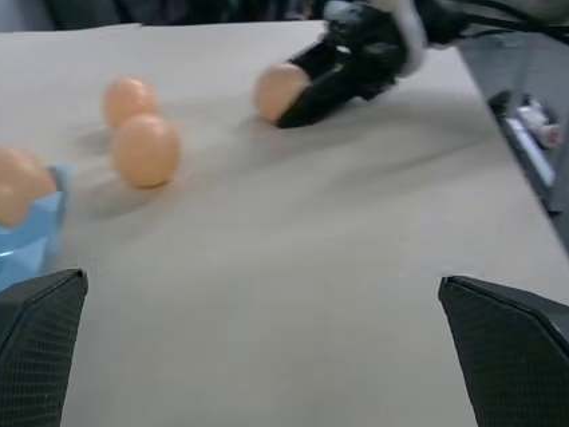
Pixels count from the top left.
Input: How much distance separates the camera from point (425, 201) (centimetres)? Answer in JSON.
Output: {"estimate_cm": 31.6}
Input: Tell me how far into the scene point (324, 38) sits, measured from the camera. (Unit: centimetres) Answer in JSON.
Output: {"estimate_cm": 41.8}
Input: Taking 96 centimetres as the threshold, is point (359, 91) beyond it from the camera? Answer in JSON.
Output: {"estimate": false}
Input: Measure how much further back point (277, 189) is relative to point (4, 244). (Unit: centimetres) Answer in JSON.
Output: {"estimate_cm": 9.2}
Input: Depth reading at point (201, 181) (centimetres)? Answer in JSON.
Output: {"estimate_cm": 34.3}
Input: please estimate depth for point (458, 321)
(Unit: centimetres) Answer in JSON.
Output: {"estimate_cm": 9.9}
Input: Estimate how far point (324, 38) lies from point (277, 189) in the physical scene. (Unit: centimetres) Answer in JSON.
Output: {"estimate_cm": 15.2}
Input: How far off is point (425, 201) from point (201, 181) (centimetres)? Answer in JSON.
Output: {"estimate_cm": 13.8}
